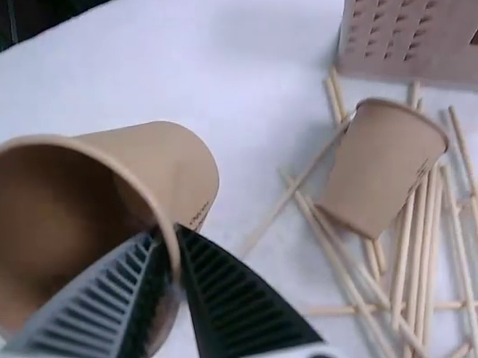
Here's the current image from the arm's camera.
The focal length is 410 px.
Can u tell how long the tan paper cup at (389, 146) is 8.9 centimeters
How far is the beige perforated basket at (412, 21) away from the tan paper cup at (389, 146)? 9.5 centimeters
